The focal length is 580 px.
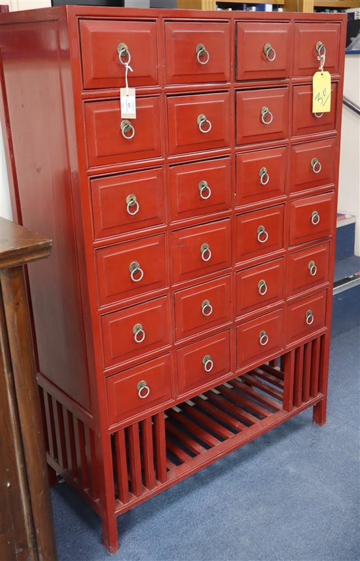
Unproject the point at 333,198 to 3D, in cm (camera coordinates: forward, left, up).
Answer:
(214, -57, 30)

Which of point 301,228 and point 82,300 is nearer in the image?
point 82,300

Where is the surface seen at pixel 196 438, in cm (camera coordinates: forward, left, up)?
(232, -6, -64)

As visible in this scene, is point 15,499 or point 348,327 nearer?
point 15,499

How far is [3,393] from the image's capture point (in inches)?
55.0

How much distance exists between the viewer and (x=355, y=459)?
7.26 feet

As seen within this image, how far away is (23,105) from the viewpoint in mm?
1596

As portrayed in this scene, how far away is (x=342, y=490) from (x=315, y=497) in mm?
108

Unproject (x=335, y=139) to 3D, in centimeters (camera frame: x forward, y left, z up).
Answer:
(207, -56, 50)

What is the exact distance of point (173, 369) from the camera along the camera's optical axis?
1.81 m

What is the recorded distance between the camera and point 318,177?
6.73ft

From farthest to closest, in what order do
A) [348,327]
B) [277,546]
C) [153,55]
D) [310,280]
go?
1. [348,327]
2. [310,280]
3. [277,546]
4. [153,55]

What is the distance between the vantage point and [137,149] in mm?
1523

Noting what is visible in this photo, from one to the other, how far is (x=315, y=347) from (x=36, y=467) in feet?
4.13

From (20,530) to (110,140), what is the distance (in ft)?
3.43

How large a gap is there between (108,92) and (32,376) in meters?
0.72

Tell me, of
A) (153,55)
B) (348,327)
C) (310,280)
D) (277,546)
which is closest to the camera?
(153,55)

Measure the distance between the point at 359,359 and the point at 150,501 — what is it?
55.9 inches

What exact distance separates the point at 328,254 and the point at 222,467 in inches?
35.6

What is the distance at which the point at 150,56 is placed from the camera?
1478 millimetres

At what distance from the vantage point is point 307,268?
2.13m

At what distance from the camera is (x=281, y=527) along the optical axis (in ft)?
6.24

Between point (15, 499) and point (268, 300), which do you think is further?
point (268, 300)
